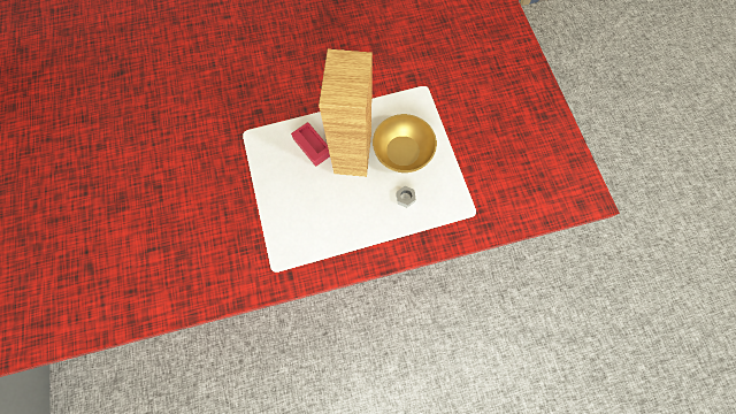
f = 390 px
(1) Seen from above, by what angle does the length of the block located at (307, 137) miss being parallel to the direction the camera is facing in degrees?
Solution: 38°
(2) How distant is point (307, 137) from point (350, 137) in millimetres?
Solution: 177 millimetres
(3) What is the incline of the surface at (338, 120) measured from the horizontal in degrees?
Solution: 90°
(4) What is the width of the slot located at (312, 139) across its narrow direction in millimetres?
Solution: 20 millimetres
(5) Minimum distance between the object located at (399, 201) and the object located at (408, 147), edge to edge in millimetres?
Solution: 23 millimetres
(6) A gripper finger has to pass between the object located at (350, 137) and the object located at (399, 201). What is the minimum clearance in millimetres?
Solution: 64 millimetres
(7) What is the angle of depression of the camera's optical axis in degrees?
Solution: 72°
